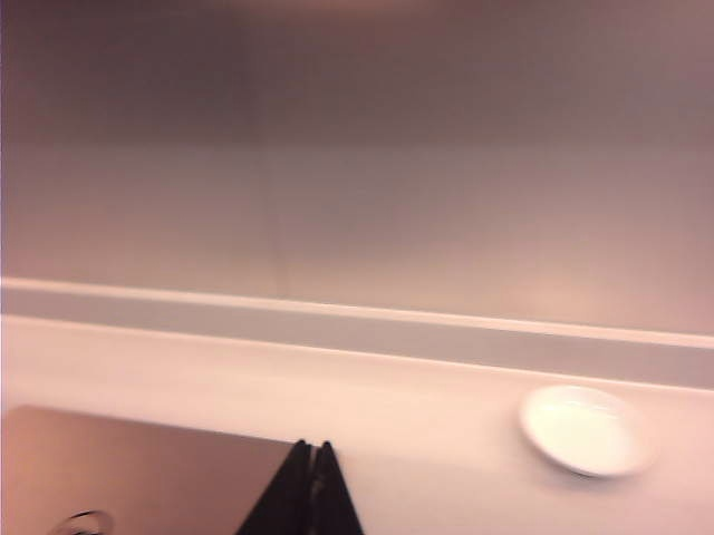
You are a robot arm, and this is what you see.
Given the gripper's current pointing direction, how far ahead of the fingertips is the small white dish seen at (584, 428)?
25.2 cm
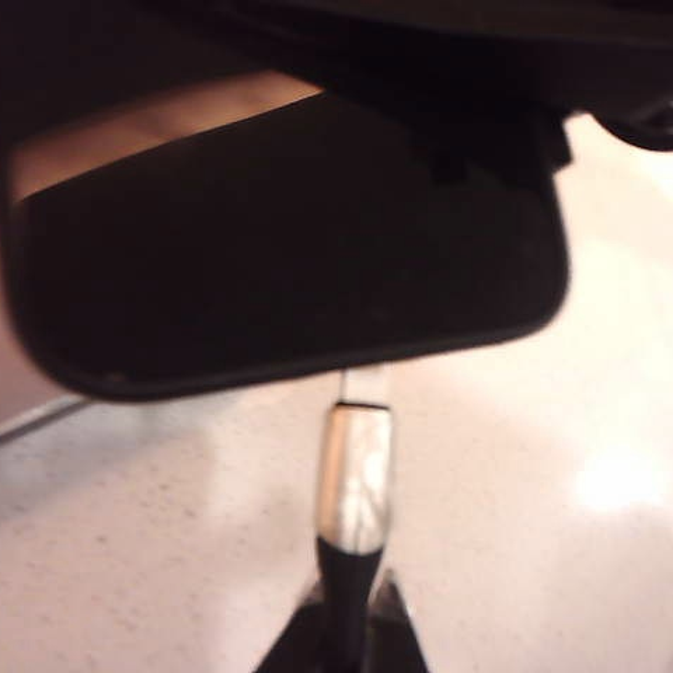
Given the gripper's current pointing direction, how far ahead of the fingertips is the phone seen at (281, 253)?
1.1 cm
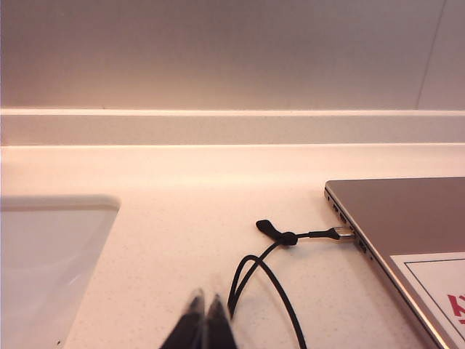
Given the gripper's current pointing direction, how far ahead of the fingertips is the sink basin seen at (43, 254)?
15.2 cm
